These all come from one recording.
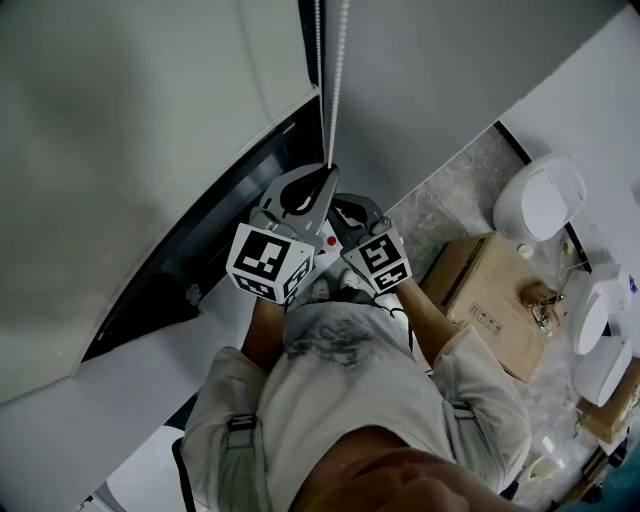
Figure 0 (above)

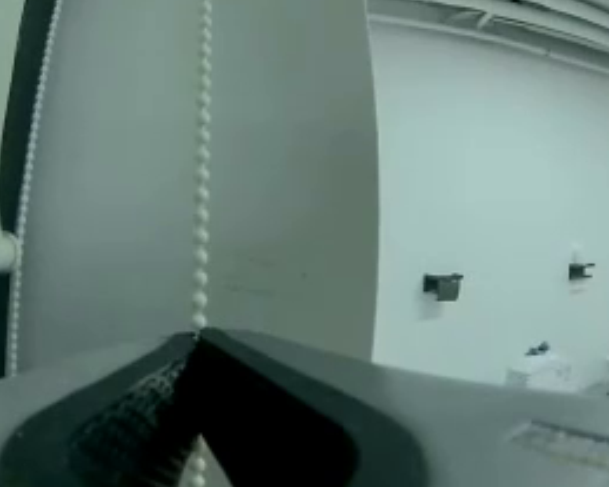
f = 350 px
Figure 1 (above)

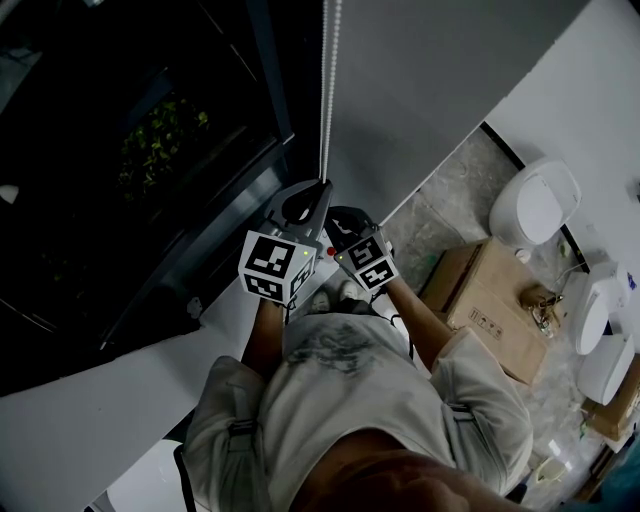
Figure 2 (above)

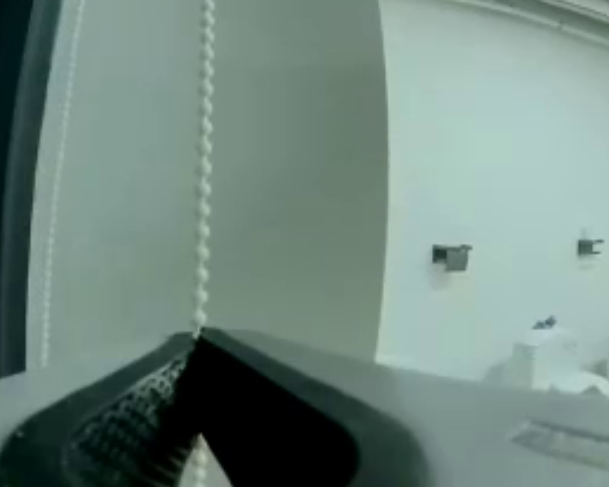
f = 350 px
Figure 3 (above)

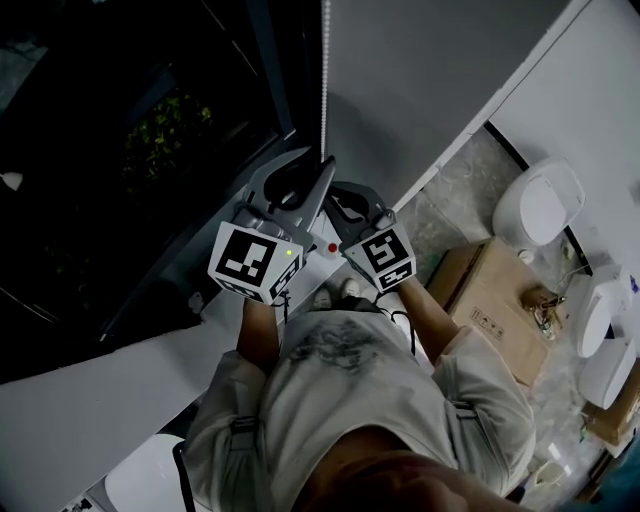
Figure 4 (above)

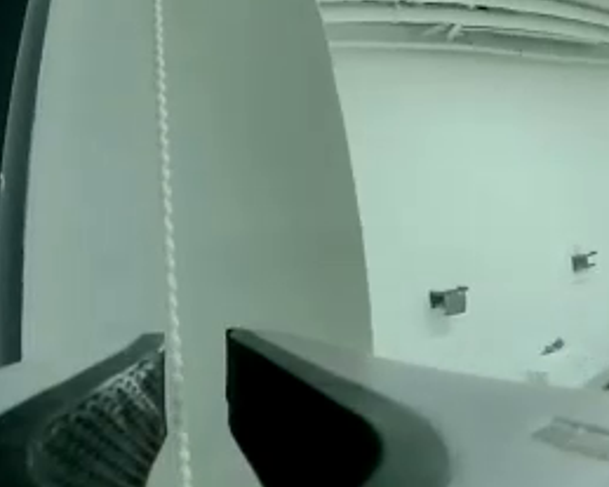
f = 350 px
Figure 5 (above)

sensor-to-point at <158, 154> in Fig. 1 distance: 196 mm
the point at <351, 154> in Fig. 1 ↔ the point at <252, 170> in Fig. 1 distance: 63 mm
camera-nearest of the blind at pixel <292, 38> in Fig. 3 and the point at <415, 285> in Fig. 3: The blind at pixel <292, 38> in Fig. 3
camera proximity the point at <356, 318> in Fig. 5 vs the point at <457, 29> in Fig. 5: The point at <356, 318> in Fig. 5
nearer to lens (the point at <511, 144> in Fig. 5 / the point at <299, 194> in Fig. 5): The point at <299, 194> in Fig. 5
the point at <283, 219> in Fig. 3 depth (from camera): 219 mm
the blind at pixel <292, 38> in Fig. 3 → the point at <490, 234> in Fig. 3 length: 2055 mm
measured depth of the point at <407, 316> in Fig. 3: 1917 mm
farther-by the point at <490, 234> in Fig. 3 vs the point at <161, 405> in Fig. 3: 1899 mm
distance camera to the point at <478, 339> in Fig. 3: 2044 mm
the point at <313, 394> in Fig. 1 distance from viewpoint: 81 mm
